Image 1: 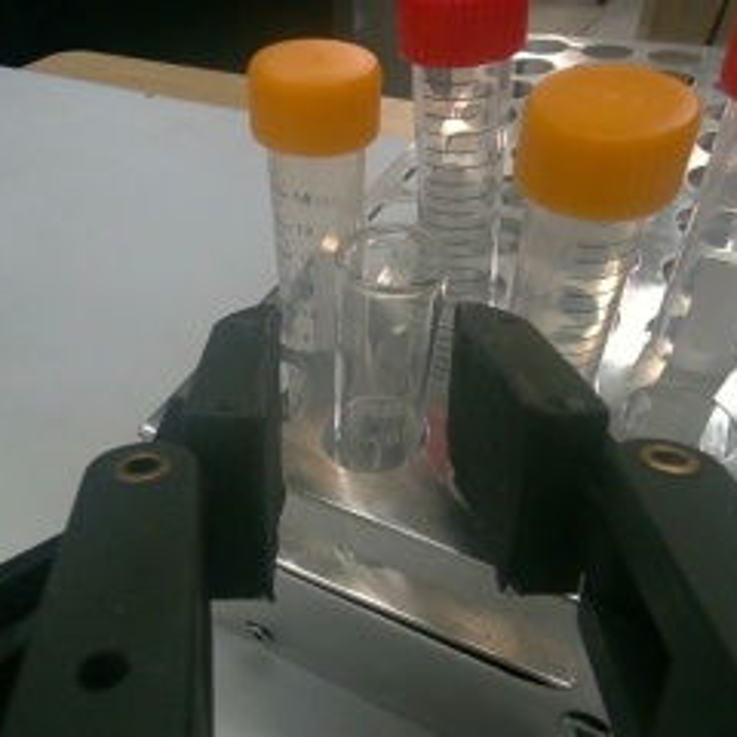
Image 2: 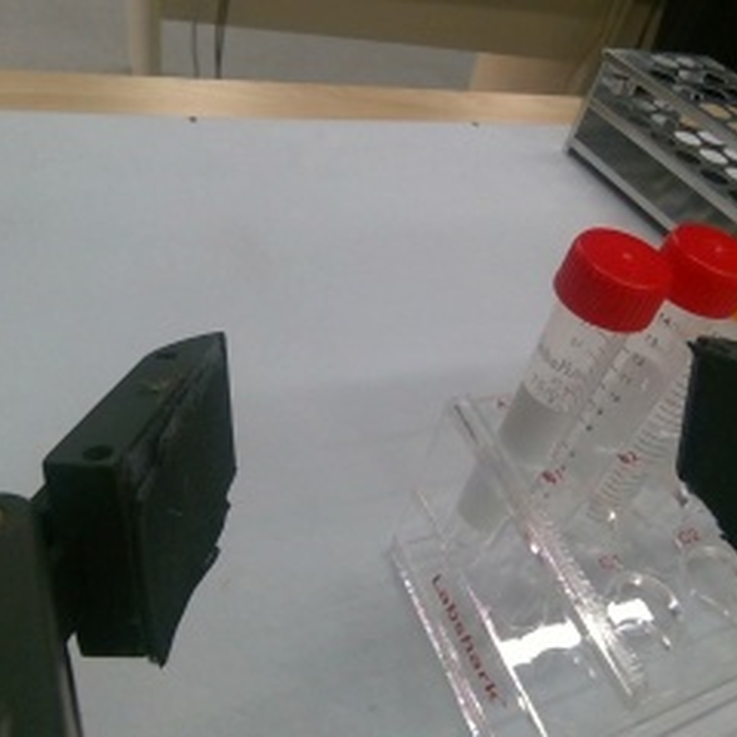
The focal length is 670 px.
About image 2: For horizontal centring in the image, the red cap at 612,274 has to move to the left.
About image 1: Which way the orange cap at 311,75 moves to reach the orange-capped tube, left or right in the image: right.
